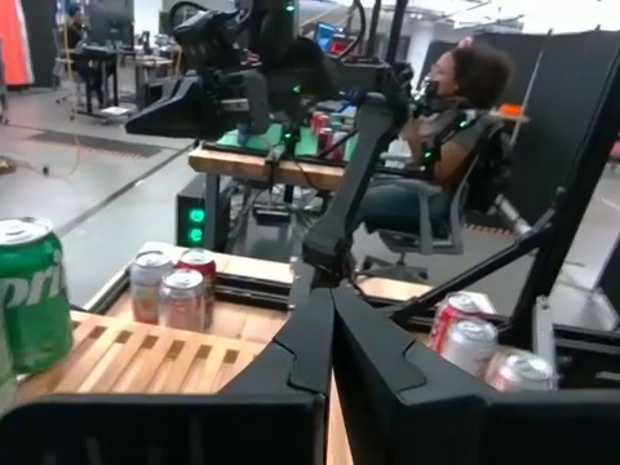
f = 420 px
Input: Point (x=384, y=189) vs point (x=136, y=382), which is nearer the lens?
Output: Point (x=136, y=382).
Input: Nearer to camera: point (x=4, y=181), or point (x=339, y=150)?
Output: Point (x=339, y=150).
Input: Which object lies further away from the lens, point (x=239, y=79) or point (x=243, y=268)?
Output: Point (x=243, y=268).
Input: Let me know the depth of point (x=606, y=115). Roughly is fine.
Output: 62 cm.
